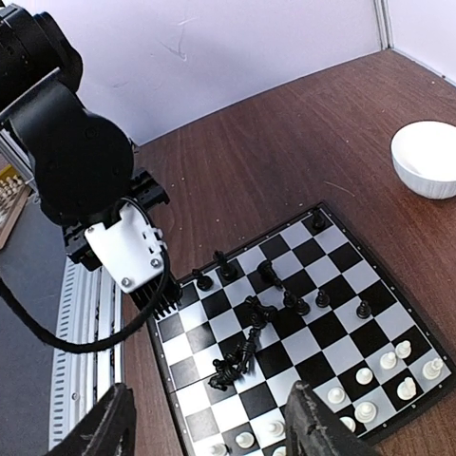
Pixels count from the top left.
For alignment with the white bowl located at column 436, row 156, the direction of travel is right.
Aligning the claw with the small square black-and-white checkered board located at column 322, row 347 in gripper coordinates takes 116 millimeters to the right and 141 millimeters down.
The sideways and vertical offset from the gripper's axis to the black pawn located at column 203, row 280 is 2 millimeters to the left and 132 millimeters down.
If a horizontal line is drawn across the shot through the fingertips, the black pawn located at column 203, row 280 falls above it.
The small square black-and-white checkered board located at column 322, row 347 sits 292 millimeters from the camera.
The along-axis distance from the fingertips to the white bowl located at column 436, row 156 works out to 306 millimeters.
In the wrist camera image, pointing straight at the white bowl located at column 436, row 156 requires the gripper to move up.
